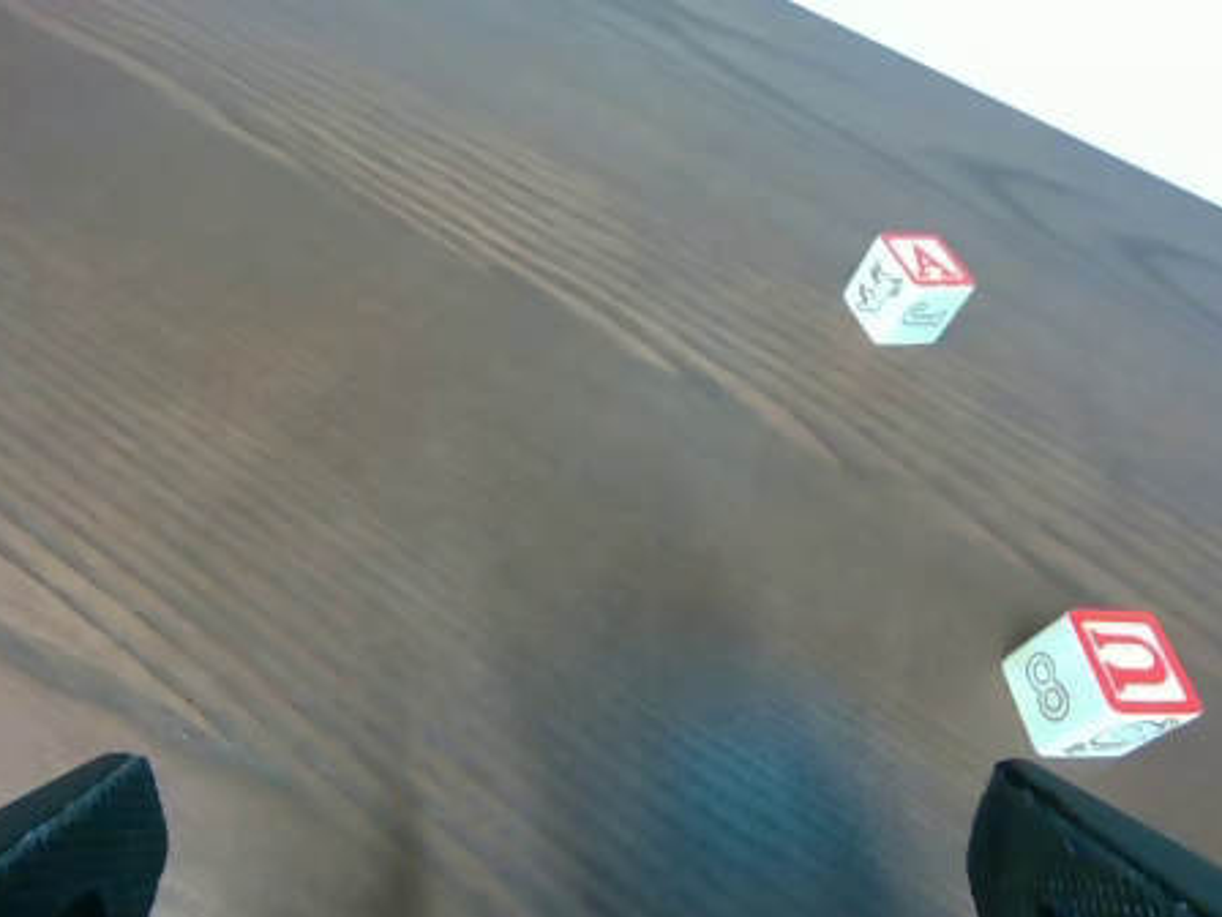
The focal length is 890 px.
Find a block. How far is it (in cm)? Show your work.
Location: (1095, 678)
Opposite edges: (1023, 720), (1170, 646)
Span in pixels = √((1170 − 1023)² + (720 − 646)²) = 165 px
Physical span ≈ 4.3 cm
Distance from the camera = focal length × physical span ÷ span in pixels = 890 × 4.3 ÷ 165 = 23.2 cm
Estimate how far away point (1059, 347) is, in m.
0.370
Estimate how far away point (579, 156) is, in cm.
37.3
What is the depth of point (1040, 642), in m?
0.249
